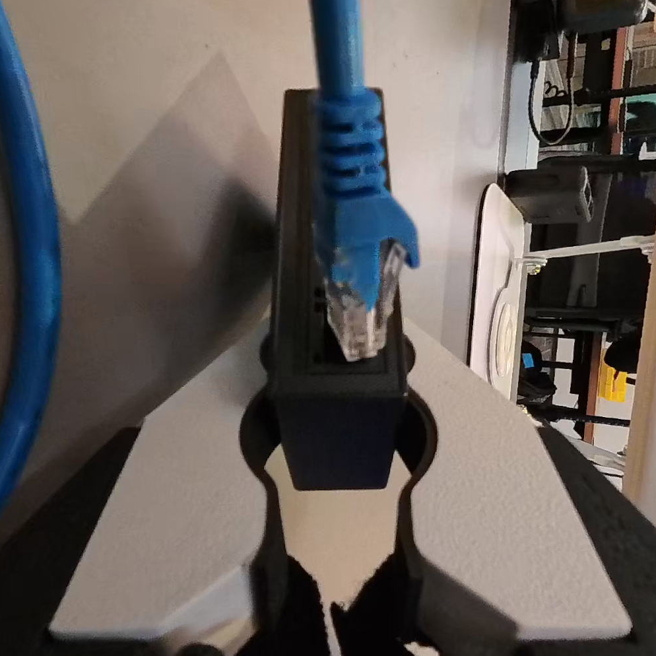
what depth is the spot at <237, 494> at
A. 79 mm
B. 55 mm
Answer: A.
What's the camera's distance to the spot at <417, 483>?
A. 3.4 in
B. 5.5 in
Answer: A.
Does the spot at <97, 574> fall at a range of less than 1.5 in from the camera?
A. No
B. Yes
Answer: A.
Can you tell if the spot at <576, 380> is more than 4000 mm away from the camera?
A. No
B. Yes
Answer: A.
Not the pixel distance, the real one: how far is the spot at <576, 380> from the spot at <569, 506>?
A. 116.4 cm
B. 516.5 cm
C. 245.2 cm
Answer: C.
